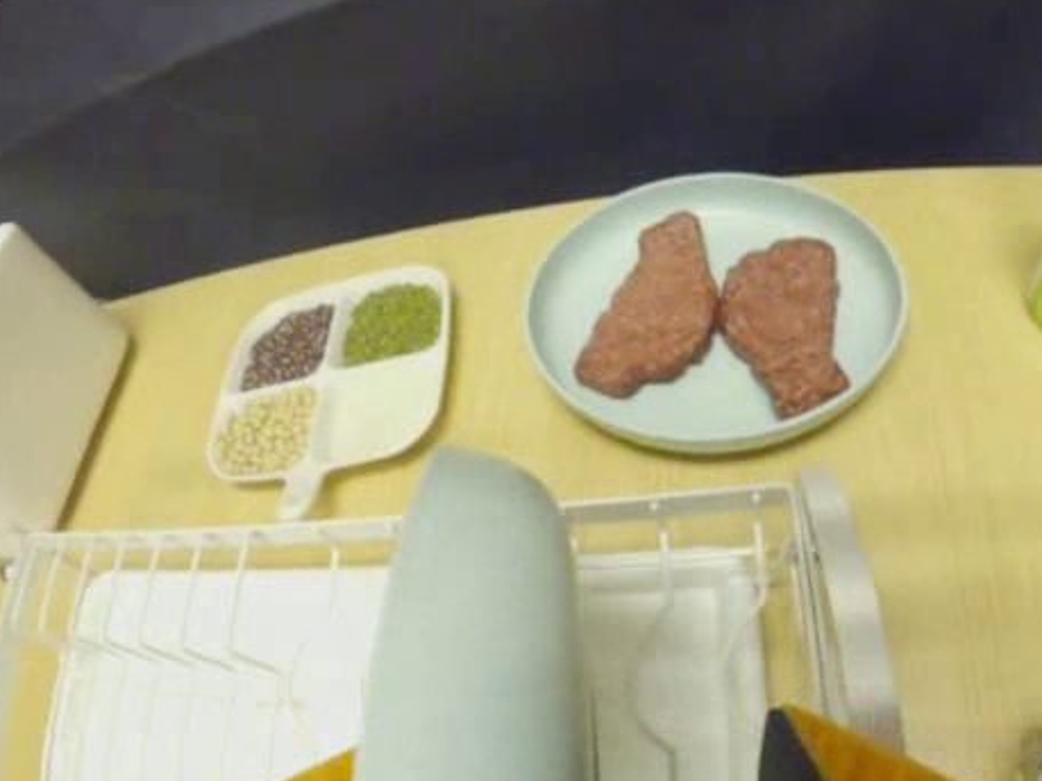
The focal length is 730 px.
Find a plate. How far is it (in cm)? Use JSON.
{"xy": [709, 409], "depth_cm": 36.3}
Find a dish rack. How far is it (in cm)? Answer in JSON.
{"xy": [185, 636], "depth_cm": 31.8}
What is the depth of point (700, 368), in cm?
38.3
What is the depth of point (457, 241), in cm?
51.2
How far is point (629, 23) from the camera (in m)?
0.445
